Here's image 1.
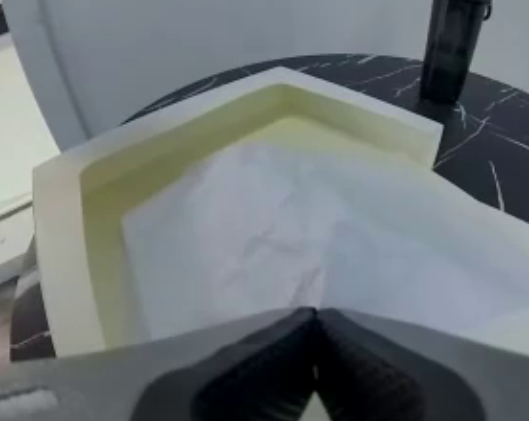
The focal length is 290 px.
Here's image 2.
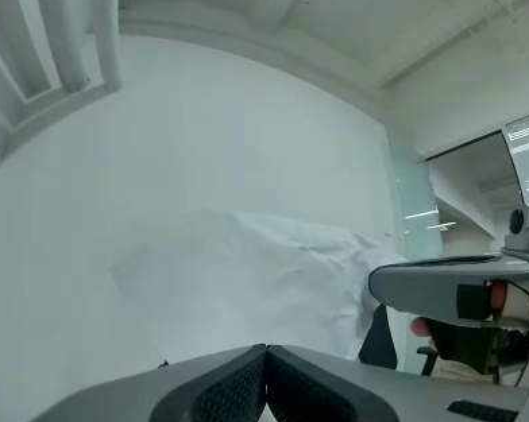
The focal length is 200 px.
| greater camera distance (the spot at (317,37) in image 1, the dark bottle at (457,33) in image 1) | the spot at (317,37) in image 1 |
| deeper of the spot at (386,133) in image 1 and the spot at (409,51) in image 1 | the spot at (409,51) in image 1 |
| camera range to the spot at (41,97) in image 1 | 33.0 in |
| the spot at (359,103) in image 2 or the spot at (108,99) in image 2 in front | the spot at (108,99) in image 2 |
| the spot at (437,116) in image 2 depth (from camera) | 77.6 in |
